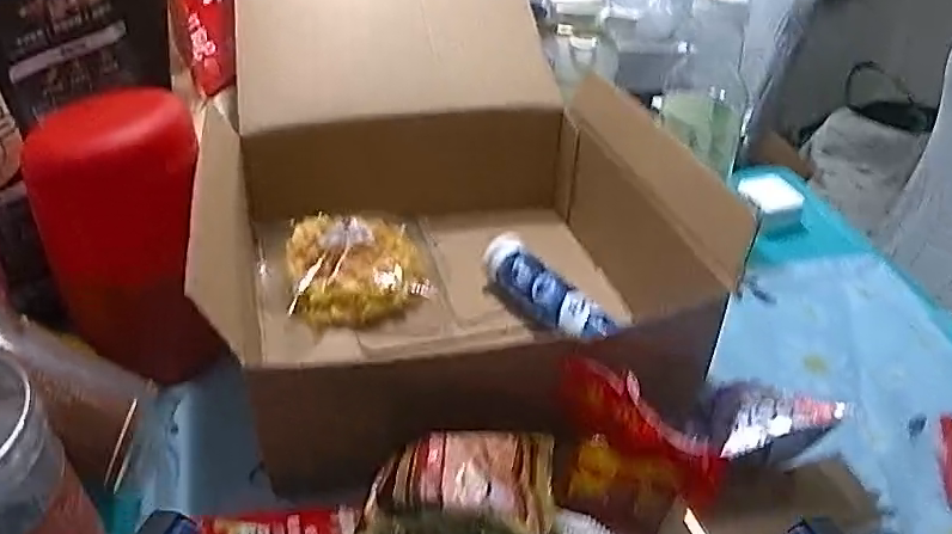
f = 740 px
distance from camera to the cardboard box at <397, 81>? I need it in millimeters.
493 mm, roughly.
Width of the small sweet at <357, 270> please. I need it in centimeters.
My estimate is 8.7 cm.
